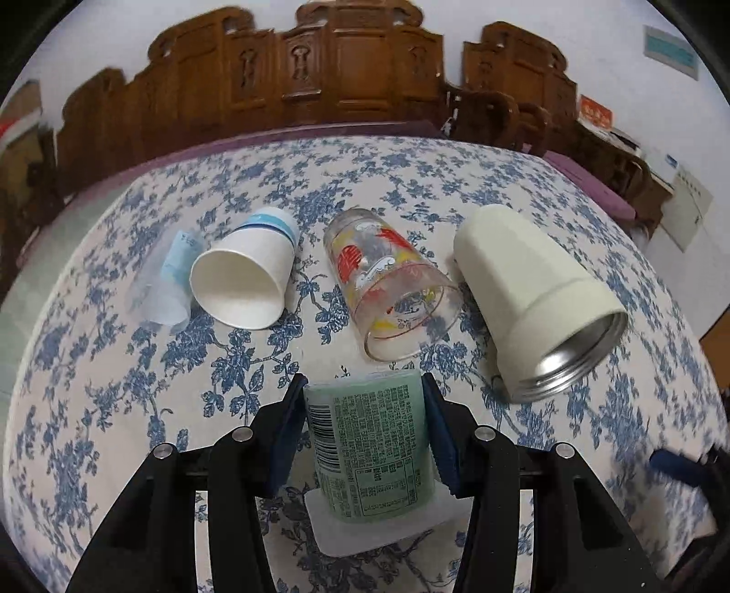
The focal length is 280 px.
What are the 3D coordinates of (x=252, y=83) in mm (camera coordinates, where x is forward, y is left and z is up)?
(797, 456, 923)

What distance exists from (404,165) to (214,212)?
28.8 cm

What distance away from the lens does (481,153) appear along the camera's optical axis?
0.478m

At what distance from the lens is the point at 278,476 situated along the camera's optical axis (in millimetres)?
74

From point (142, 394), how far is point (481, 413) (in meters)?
0.241

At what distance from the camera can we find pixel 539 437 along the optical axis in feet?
0.482

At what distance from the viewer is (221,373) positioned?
173mm

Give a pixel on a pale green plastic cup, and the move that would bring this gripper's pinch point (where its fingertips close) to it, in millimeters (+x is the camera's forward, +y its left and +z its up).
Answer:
(372, 449), offset (-43, -3, -13)

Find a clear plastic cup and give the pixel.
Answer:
(162, 280)

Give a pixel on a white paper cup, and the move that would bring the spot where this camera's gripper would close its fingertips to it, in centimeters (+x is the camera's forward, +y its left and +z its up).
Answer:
(243, 274), offset (3.5, 7.7, 5.7)

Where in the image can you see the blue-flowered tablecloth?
(92, 401)

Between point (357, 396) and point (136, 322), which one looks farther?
point (136, 322)

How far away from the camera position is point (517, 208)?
0.334 meters

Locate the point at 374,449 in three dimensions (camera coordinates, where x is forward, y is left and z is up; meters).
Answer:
(0.088, -0.003, -0.048)

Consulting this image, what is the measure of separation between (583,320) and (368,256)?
0.406 ft

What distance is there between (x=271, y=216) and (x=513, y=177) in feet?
1.412

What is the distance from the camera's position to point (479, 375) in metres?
0.178

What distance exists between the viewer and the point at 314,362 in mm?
183

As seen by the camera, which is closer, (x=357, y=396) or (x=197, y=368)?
(x=357, y=396)

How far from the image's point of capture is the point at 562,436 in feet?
0.477

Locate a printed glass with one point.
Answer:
(394, 283)

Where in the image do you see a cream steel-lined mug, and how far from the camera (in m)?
[534,292], 0.131 m

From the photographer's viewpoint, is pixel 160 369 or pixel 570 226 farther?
pixel 570 226
